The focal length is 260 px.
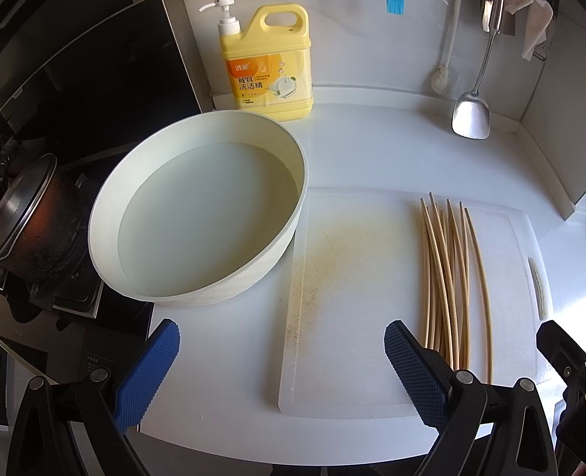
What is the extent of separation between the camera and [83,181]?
13.80 inches

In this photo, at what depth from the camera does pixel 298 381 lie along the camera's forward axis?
0.718 feet

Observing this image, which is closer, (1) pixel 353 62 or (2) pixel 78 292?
(2) pixel 78 292

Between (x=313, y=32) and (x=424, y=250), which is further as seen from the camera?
(x=313, y=32)

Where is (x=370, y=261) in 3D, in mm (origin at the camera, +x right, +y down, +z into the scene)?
(86, 26, 276)

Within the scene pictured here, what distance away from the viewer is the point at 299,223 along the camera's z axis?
0.308 meters

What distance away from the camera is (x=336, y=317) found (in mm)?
248

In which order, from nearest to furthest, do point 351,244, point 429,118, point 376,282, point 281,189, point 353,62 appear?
point 376,282 < point 351,244 < point 281,189 < point 353,62 < point 429,118

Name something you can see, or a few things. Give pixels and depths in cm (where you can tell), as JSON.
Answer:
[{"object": "dark pot", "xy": [28, 230]}, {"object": "white basin", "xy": [199, 221], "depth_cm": 30.4}, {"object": "board", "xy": [345, 305], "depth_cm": 25.4}]

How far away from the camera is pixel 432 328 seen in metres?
0.225

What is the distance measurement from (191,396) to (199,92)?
1.564 feet

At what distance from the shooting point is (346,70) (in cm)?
40.7

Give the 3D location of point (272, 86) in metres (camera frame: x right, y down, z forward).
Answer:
(-0.030, -0.247, 0.363)

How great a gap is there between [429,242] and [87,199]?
498 mm

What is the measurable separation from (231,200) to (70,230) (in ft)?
0.786

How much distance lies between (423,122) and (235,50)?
368mm

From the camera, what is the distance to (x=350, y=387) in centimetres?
21.2

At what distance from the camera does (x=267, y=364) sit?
0.772ft
